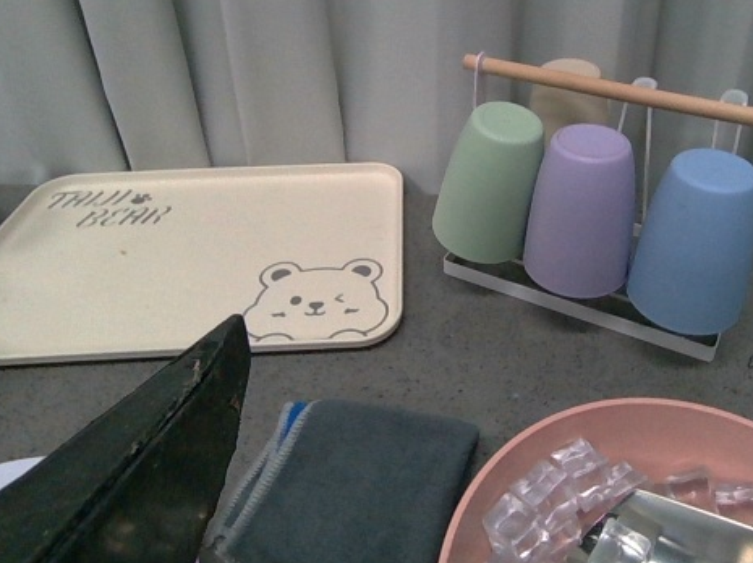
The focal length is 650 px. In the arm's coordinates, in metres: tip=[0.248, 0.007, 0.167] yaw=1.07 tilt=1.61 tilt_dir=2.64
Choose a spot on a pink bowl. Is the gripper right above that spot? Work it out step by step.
Pink bowl: at (624, 406)
Where the gripper would land: below the image
Gap right in the image: about 0.073 m
Gap up in the image: about 0.153 m
Image right, in the arm's axes = (cos(yaw), sin(yaw)) = (cos(1.07), sin(1.07)) = (0.480, 0.877)
Image up, in the arm's axes = (-sin(yaw), cos(yaw)) = (-0.877, 0.480)
Move = gap right * image right + gap up * image up = 0.073 * (0.480, 0.877) + 0.153 * (-0.877, 0.480) = (-0.099, 0.137) m
New position = tip + move = (0.248, 0.007) + (-0.099, 0.137) = (0.149, 0.144) m
Length of the move = sqrt((-0.099)^2 + 0.137^2) = 0.169 m
Lined up (within 0.02 m)? 0.169 >= 0.02, so no
